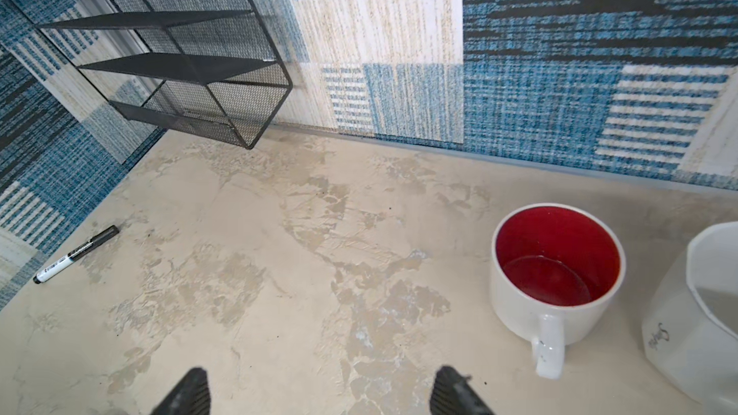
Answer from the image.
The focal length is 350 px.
Between the red-lined white ceramic mug and the handle at x=549, y=342, the closer to the fingers is the handle.
